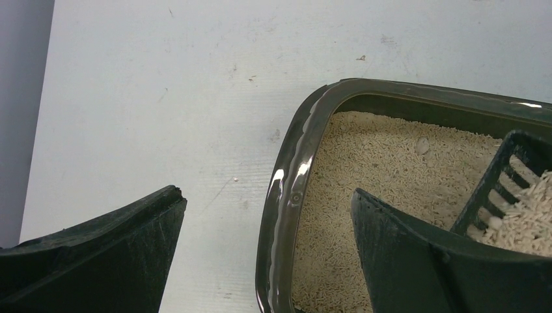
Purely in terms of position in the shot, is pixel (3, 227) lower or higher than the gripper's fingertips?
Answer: lower
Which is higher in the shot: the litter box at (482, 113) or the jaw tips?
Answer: the litter box at (482, 113)
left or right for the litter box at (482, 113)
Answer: right
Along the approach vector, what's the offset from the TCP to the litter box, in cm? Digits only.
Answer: 10.0
